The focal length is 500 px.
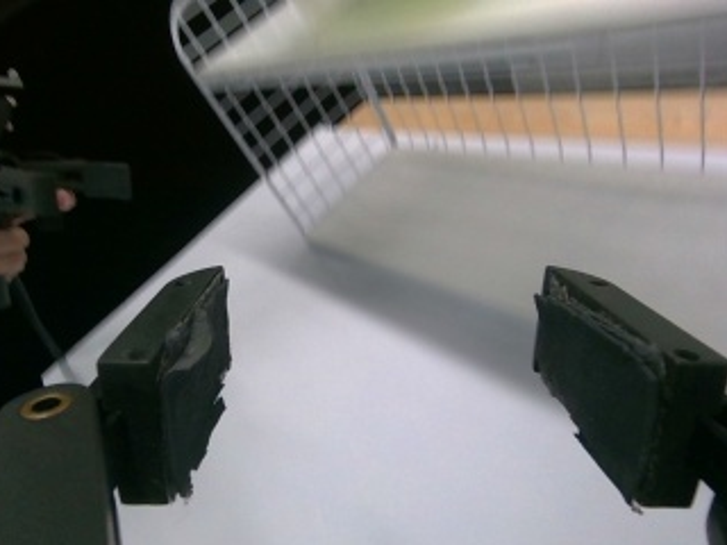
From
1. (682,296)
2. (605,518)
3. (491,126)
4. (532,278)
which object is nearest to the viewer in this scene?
(605,518)

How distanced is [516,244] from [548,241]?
0.02 m

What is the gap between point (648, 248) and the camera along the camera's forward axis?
0.32 m

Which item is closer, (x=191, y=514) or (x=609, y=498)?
(x=609, y=498)

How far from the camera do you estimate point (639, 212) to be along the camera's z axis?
0.34 metres

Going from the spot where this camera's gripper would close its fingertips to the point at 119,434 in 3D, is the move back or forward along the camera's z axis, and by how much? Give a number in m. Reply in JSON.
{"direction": "back", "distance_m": 0.046}

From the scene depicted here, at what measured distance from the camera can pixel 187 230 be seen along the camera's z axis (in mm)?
1266

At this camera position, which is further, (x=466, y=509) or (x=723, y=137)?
(x=723, y=137)

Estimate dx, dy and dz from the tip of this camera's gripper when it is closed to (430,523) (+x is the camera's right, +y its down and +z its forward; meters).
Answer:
(0.033, 0.132, 0.161)

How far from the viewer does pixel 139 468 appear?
0.07 meters

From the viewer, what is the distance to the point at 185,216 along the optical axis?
49.30 inches

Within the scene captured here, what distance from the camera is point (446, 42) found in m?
0.21

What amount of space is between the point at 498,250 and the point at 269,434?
0.720 ft

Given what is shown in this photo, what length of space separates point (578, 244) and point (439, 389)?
137 mm

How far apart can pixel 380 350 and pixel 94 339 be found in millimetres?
388

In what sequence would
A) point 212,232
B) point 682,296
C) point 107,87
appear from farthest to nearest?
point 107,87 > point 212,232 > point 682,296

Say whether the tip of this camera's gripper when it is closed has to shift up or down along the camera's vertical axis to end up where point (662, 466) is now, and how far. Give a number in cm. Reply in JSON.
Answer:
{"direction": "down", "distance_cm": 2.2}

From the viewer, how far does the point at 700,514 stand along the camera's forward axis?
0.23 metres

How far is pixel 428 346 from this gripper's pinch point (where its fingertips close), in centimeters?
25.4

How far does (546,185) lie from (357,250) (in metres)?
0.17

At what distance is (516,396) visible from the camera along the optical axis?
0.995ft

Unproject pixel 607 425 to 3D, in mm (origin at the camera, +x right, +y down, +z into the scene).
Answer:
(39, 25, 82)

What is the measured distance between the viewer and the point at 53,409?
0.210 ft

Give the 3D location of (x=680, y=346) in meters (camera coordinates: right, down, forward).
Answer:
(0.044, 0.010, 0.071)

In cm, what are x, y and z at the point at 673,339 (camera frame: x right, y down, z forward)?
(4.5, 1.0, 7.3)

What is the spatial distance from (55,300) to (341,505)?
1123 millimetres

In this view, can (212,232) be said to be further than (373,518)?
Yes
